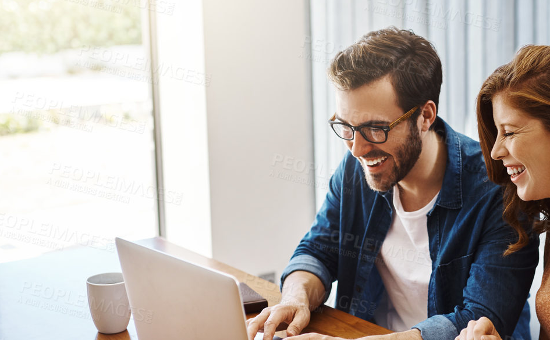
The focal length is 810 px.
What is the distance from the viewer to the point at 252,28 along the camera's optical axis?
9.75 feet

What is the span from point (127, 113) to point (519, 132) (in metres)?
1.96

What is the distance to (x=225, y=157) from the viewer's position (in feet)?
9.75

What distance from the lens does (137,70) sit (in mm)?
3096

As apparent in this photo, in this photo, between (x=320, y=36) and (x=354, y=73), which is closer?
(x=354, y=73)

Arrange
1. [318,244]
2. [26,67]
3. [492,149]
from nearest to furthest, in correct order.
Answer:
[492,149], [318,244], [26,67]

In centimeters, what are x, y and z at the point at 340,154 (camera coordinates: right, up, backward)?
(26, 6, -319)

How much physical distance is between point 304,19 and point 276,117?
39cm

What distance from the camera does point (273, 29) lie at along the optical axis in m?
3.01

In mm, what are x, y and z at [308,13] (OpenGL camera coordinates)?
(129, 601, -3105)

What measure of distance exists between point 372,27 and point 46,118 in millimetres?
1261

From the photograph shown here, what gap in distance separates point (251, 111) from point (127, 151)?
1.66ft

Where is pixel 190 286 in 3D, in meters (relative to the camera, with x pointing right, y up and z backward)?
(-0.13, -0.18, -1.29)

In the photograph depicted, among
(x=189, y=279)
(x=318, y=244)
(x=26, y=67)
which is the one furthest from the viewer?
(x=26, y=67)

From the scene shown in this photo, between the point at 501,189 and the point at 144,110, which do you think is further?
the point at 144,110

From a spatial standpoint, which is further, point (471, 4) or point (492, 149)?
point (471, 4)

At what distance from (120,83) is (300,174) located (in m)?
0.76

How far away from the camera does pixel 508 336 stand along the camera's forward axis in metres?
1.63

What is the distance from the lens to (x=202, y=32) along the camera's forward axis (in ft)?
9.38

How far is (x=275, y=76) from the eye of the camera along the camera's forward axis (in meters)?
3.04

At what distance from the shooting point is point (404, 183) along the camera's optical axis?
6.24ft

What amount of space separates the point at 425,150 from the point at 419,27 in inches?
59.0

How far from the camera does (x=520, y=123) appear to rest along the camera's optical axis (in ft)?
4.67
